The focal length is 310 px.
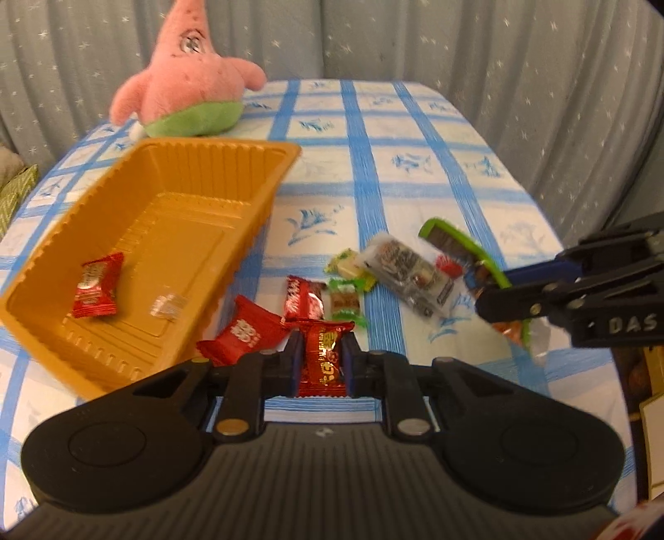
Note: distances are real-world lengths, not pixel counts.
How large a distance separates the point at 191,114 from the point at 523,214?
45.1 cm

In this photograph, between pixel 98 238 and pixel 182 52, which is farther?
pixel 182 52

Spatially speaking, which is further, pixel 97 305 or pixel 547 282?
pixel 97 305

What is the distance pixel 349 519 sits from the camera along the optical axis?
3.6 centimetres

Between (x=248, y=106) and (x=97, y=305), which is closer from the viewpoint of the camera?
(x=97, y=305)

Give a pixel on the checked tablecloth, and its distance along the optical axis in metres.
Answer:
(415, 175), 0.357 metres

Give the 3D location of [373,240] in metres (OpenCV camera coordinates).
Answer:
(0.041, -0.019, 0.252)

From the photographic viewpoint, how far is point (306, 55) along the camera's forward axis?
57.7 centimetres

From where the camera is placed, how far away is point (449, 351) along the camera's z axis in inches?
8.39

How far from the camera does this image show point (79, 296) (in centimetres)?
21.1

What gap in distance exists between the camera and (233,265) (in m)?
0.242

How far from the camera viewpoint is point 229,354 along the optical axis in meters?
0.185

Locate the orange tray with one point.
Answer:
(265, 183)

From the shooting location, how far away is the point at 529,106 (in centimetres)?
67.5

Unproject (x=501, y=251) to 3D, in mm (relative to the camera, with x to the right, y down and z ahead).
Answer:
(180, -12, 278)

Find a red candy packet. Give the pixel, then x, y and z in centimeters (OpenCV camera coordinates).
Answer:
(322, 359), at (-0.1, 4.5, 13.9)

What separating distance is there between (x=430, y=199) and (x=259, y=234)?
0.627 ft

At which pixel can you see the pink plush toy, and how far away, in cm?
(186,75), 32.9 cm

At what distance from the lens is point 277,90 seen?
579 millimetres

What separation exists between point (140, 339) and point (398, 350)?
206mm

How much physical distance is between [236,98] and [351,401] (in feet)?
1.405
